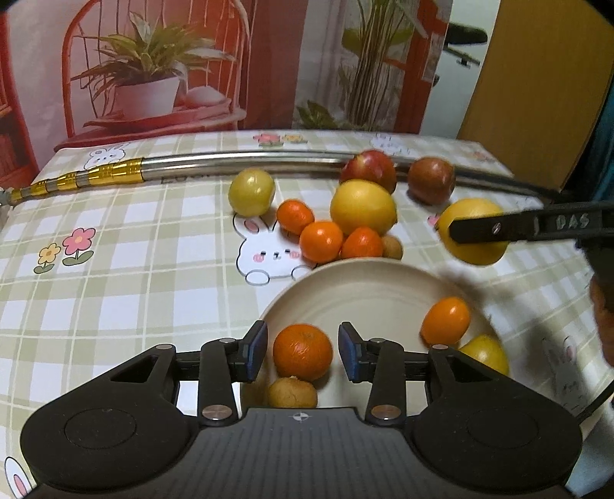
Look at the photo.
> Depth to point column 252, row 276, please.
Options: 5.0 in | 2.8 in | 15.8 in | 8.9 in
8.9 in
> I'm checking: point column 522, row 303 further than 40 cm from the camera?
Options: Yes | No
No
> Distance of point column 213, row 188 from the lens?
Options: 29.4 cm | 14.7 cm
29.4 cm
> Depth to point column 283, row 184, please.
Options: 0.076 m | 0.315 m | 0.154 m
0.315 m
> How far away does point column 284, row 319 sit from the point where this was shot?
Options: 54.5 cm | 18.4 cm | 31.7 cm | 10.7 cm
18.4 cm
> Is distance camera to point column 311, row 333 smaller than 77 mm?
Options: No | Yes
No
